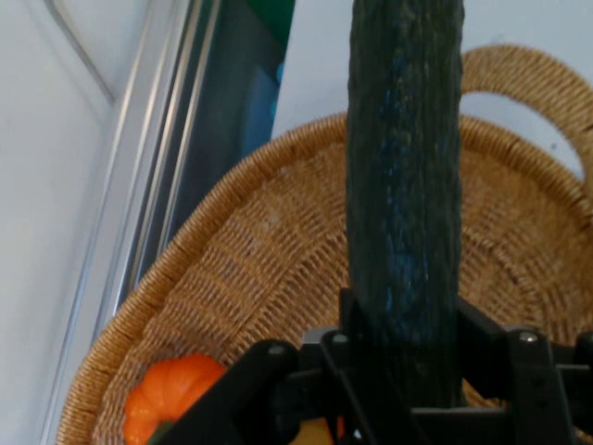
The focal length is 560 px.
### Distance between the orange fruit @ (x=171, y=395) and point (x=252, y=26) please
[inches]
approx. 18.0 inches

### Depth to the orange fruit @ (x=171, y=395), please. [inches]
approx. 13.2 inches

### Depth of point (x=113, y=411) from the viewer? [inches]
approx. 14.0 inches

